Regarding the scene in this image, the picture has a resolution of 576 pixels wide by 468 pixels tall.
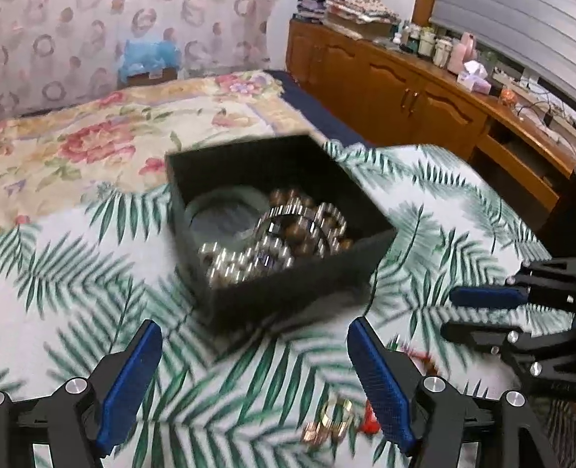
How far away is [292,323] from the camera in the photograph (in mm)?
202

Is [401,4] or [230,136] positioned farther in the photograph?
[401,4]

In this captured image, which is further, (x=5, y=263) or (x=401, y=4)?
(x=401, y=4)

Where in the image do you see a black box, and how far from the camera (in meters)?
(281, 289), 0.177 meters

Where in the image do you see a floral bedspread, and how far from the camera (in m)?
(96, 138), 0.833 m

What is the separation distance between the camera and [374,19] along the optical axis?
1.307 m

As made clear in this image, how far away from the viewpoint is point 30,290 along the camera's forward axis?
174mm

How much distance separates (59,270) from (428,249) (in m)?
0.323

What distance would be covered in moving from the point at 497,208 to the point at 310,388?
0.351 meters

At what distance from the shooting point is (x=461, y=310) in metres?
0.230

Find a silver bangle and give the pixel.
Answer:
(299,223)

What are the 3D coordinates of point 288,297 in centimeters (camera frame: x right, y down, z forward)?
(0.0, 4.0, 19.0)

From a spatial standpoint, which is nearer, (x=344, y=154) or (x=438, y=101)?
(x=344, y=154)

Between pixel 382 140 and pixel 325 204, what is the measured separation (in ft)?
4.673

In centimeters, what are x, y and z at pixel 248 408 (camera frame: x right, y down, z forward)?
(-2.1, 10.2, 15.8)

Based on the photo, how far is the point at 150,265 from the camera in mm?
214

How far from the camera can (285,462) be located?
13.9 cm

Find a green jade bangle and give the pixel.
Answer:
(216, 213)

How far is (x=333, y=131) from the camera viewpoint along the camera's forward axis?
1032mm

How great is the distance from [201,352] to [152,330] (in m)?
0.083

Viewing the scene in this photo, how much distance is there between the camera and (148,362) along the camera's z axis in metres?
0.095
